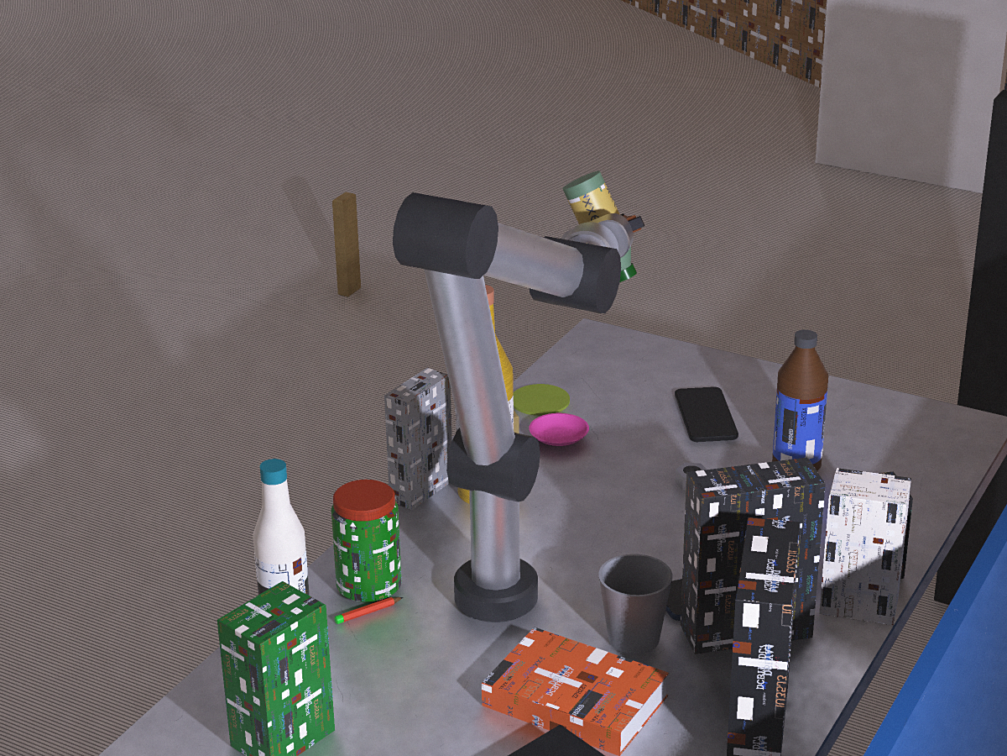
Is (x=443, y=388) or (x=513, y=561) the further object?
(x=443, y=388)

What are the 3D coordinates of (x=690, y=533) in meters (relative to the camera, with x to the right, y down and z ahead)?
(0.215, 0.179, 2.143)

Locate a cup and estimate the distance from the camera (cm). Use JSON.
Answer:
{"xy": [634, 601], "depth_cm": 213.5}

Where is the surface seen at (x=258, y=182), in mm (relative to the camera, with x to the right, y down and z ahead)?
(-729, -580, 5531)

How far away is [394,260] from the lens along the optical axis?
5.041 m

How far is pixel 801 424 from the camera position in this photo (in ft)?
8.168

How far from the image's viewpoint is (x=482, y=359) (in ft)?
6.686

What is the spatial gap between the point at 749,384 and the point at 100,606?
153.5cm

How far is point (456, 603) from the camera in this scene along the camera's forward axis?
7.448ft

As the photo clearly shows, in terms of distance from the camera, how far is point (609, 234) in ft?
7.420

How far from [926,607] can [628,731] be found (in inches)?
67.93

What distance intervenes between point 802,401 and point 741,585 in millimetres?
608

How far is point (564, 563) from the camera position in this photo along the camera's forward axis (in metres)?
2.352

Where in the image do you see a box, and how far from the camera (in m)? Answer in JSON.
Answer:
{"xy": [722, 542], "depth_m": 2.114}

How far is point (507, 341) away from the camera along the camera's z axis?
15.161 ft

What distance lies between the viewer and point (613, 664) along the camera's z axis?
2.117m

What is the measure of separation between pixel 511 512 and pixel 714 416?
1.808 feet

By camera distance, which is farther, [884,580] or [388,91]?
[388,91]
